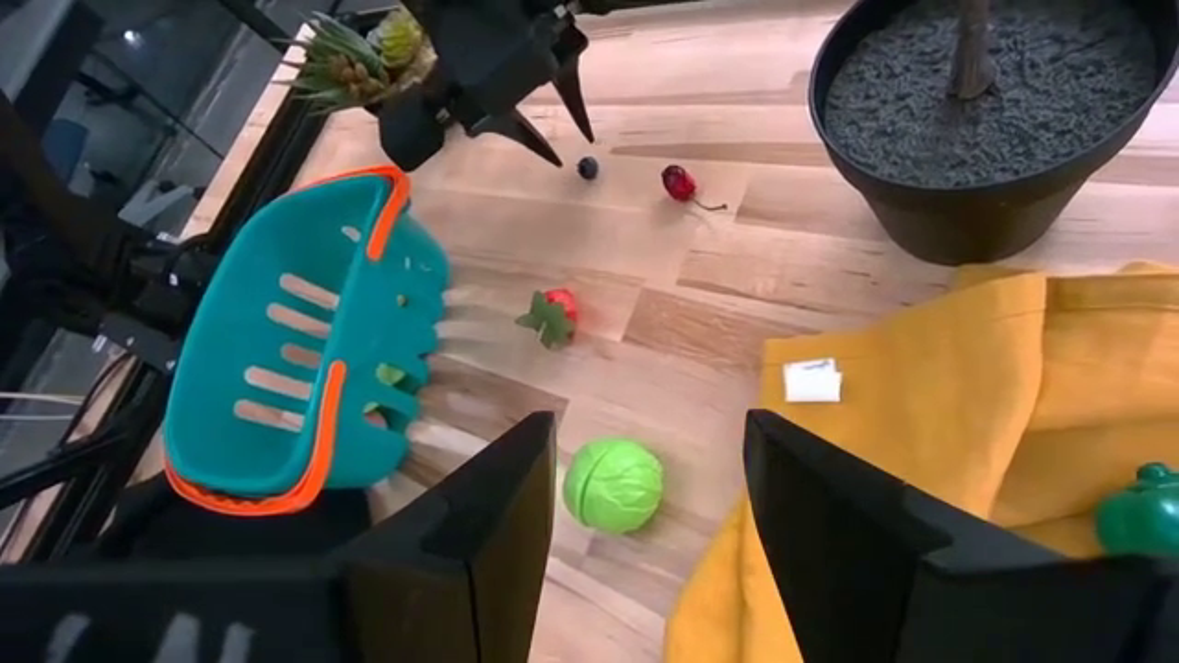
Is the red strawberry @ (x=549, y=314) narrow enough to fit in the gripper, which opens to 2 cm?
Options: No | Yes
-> No
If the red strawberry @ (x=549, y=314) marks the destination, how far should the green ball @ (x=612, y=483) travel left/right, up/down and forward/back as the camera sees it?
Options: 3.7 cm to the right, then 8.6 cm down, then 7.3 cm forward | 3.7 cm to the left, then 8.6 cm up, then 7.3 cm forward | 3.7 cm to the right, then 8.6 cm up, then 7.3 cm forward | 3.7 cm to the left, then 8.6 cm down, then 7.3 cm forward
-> 3.7 cm to the left, then 8.6 cm up, then 7.3 cm forward
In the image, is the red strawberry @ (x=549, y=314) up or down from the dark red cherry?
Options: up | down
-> down
